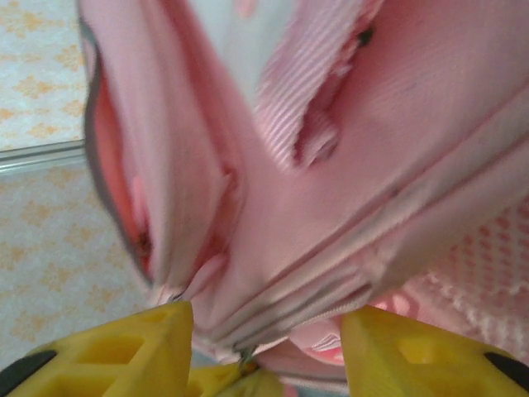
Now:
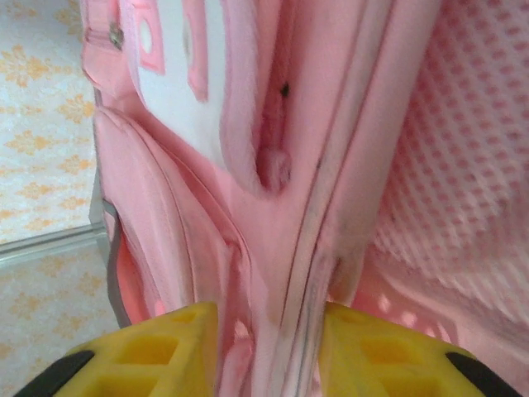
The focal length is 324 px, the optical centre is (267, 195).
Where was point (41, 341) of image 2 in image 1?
[53, 248]
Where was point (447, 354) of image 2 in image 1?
on the gripper
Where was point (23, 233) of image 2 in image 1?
[28, 140]
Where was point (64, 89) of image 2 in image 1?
out of view
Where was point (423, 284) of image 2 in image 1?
moved
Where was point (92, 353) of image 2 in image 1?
on the gripper
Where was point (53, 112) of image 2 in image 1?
out of view
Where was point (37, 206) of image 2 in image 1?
[38, 108]
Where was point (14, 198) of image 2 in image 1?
[11, 95]
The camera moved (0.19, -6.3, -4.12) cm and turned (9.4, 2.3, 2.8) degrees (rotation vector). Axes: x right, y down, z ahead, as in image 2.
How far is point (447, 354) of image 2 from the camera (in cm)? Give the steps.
Same point in image 1: it moves with the camera, so can't triangulate
Depth by eye: about 6.3 cm
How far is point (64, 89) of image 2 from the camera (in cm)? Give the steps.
Same point in image 1: out of view, so can't triangulate
Depth by eye: about 41.8 cm
